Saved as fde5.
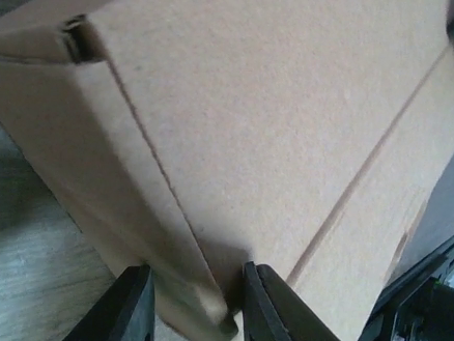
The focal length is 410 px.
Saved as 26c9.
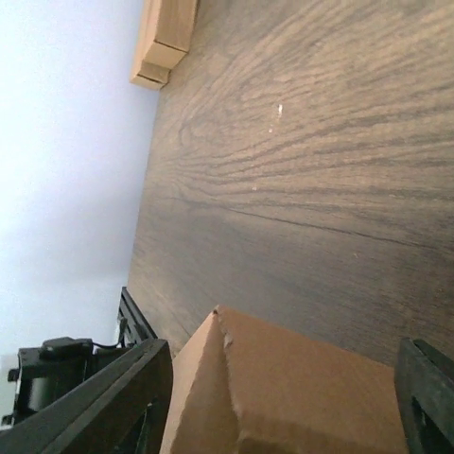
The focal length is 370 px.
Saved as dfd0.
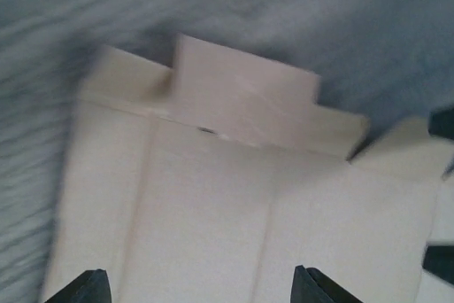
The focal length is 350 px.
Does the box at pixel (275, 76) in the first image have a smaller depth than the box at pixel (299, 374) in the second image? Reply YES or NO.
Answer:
YES
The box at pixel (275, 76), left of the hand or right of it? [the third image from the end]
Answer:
right
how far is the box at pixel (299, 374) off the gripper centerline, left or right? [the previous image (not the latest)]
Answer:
4 millimetres right
